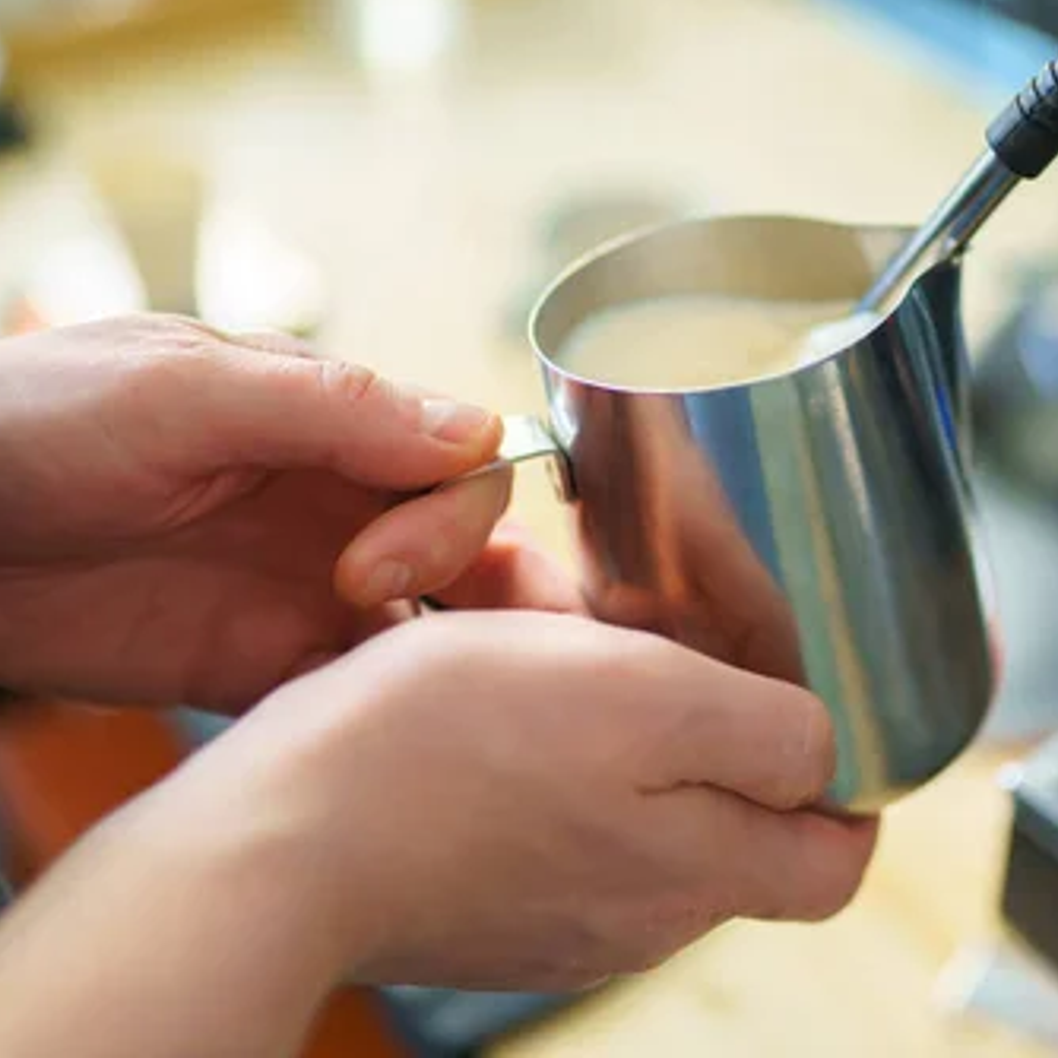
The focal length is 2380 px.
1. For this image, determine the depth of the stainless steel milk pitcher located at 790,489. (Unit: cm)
It's about 47.3 centimetres away.
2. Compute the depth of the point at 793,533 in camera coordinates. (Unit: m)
Looks like 0.477 metres.
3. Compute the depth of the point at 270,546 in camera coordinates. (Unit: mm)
Around 578 millimetres.
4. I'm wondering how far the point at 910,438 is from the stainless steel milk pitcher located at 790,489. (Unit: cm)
Looks like 3.0 centimetres.
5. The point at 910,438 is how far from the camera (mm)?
It's 486 millimetres away.
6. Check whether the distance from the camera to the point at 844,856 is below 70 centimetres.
yes
